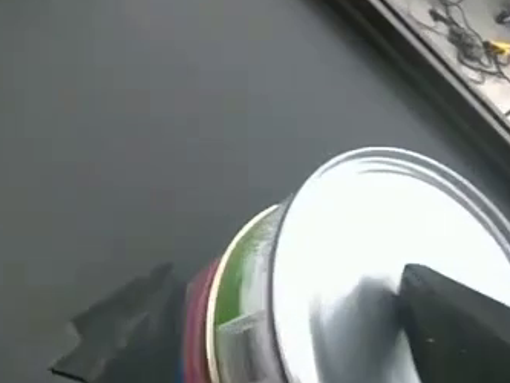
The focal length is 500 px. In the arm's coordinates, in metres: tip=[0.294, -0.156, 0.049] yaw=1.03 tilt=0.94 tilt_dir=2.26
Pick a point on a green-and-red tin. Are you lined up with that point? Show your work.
Green-and-red tin: pixel (371, 285)
Where the gripper would land if lowered straight down: (295, 281)
Error right in the image ≈ 0.012 m
Error up in the image ≈ -0.002 m
Image right, in the arm's axes = (cos(yaw), sin(yaw)) = (cos(1.03), sin(1.03)) = (0.515, 0.857)
Image up, in the arm's axes = (-sin(yaw), cos(yaw)) = (-0.857, 0.515)
Move = error right × image right + error up × image up = 0.012 × (0.515, 0.857) + (-0.002) × (-0.857, 0.515) = (0.008, 0.009) m
Goal = tip + move = (0.294, -0.156) + (0.008, 0.009) = (0.302, -0.147) m
Distance to move = √(0.008² + 0.009²) = 0.012 m
Lined up (within 0.02 m)? 0.012 < 0.02, so yes
